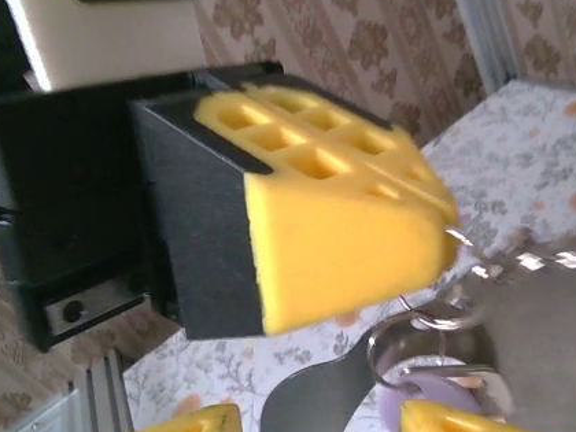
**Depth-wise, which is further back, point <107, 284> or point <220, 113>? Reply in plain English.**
Point <107, 284> is further.

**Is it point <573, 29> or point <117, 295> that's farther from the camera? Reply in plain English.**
Point <573, 29>, I'd say.

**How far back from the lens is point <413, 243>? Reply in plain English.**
That's 10.1 cm.

